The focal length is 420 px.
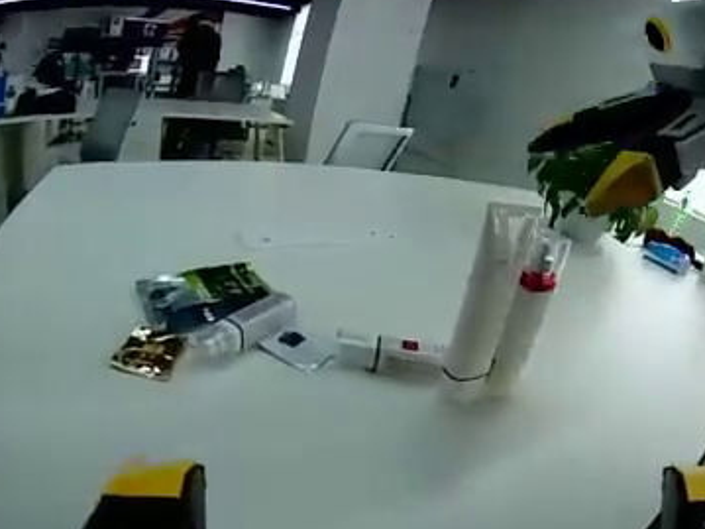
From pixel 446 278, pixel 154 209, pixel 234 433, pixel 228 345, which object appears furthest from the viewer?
pixel 154 209

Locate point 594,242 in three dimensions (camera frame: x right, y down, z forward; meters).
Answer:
(0.670, -0.068, 1.019)

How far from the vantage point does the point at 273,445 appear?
28.6 cm

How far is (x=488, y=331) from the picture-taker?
323 millimetres

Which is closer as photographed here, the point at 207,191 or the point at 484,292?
the point at 484,292

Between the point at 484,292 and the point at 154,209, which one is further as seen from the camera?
the point at 154,209

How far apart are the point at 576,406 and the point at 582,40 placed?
117.37 inches

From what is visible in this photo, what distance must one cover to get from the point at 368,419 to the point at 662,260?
1.156 meters

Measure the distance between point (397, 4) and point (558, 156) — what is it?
2367 millimetres

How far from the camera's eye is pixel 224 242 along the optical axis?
609mm

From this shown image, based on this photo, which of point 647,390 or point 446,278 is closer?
point 647,390

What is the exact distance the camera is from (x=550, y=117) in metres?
2.620

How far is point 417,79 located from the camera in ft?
12.665

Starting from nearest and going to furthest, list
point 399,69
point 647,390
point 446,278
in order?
point 647,390 → point 446,278 → point 399,69

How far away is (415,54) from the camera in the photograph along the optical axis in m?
2.936

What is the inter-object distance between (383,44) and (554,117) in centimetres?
137.2

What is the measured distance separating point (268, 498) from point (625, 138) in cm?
37.1

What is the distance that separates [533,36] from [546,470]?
3347 mm

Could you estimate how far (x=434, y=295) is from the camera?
560 millimetres

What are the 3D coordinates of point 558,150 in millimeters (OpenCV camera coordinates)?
(166, -97, 303)

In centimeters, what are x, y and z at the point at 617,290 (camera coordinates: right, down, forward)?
(53.8, 4.9, 72.3)

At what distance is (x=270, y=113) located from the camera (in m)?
2.851

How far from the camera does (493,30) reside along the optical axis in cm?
302.1
